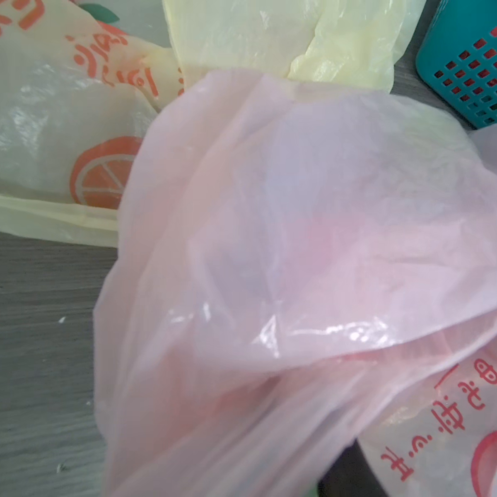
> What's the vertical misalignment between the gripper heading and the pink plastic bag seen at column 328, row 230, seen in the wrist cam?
Up by 5.6 cm
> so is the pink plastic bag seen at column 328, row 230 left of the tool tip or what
No
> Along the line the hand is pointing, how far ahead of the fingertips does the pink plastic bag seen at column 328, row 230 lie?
0.7 cm
